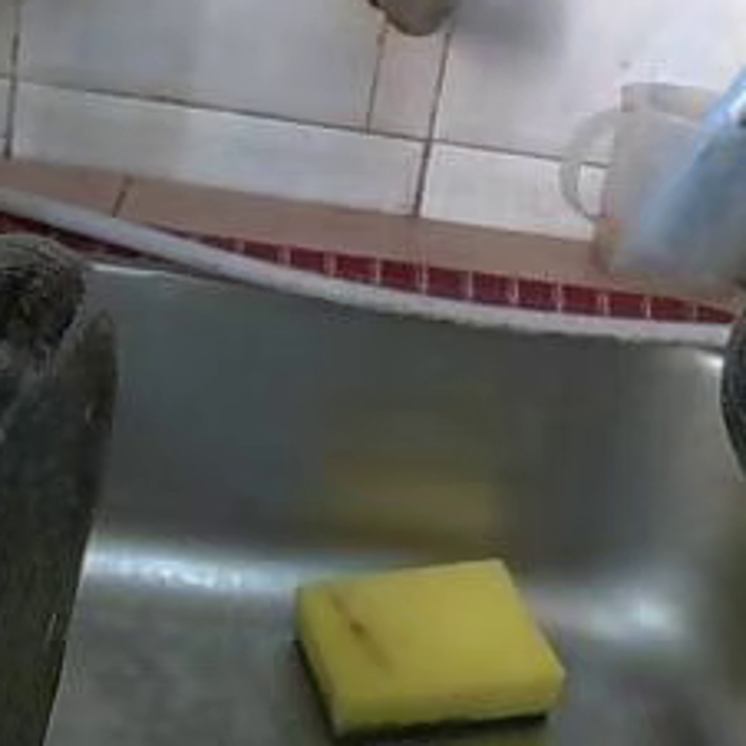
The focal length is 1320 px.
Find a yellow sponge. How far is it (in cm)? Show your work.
Position in the image: (407, 648)
Edges: (308, 661), (544, 634)
Size in pixels = √((544 - 308)² + (661 - 634)²) = 238 px
Actual size ≈ 9.9 cm
Depth = focal length · actual size / size in pixels = 1320 · 9.9 / 238 = 54.9 cm
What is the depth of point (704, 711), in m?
0.537
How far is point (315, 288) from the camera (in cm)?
53.6
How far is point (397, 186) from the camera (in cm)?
62.2
